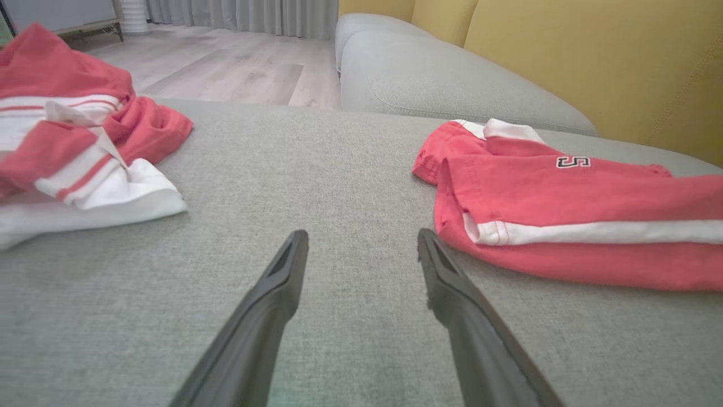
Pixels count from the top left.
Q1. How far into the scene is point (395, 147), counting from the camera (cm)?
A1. 27.0

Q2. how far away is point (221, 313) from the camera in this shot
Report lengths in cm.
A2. 12.8

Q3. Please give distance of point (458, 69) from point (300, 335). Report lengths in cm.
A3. 78.2

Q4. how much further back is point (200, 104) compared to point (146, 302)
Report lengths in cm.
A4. 19.8

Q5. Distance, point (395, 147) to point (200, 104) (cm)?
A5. 24.3

